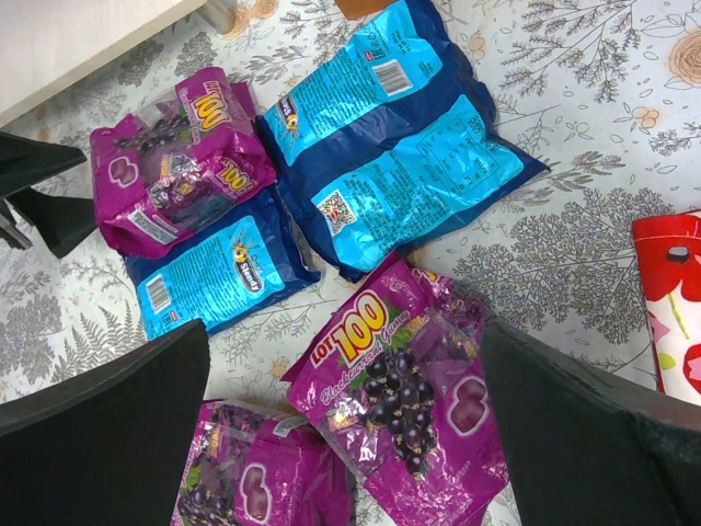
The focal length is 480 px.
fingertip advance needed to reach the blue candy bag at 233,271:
0.18 m
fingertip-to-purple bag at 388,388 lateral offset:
right by 0.03 m
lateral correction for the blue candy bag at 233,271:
left
